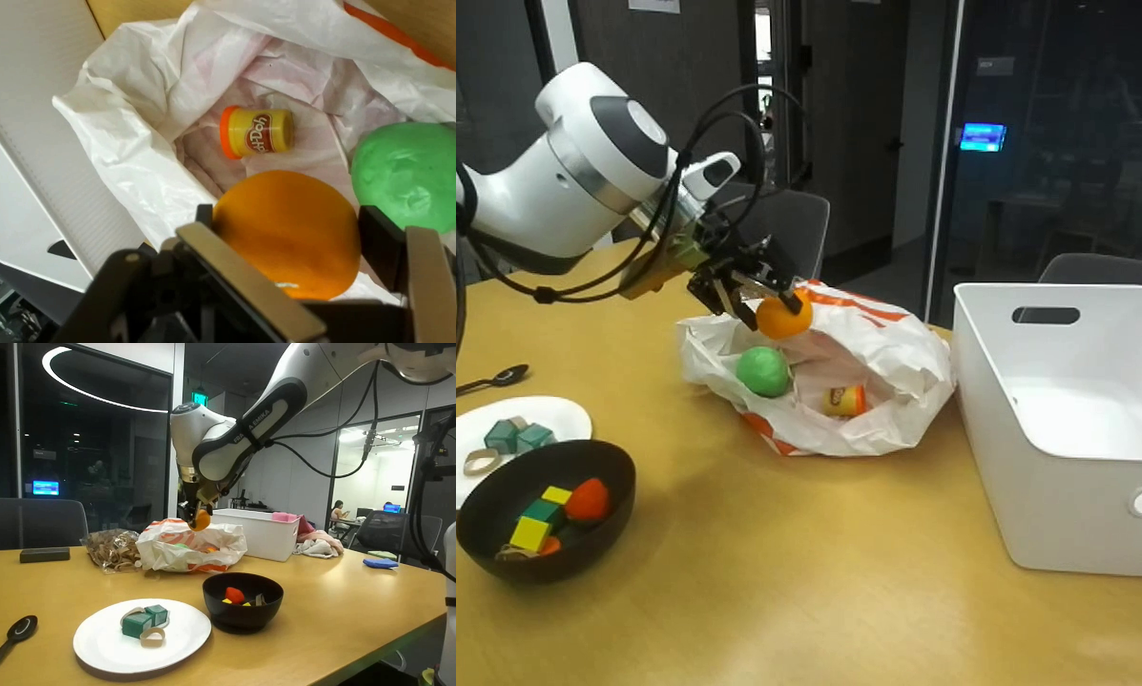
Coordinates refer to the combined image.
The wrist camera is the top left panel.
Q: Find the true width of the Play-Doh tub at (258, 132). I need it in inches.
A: About 1.5 in
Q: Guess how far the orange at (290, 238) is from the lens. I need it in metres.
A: About 0.133 m
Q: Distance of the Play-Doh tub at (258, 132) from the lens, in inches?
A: About 11.6 in
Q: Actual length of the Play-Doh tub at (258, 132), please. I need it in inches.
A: About 2.6 in
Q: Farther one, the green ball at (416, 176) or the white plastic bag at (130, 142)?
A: The white plastic bag
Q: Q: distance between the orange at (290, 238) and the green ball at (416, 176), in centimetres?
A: About 12.1 cm
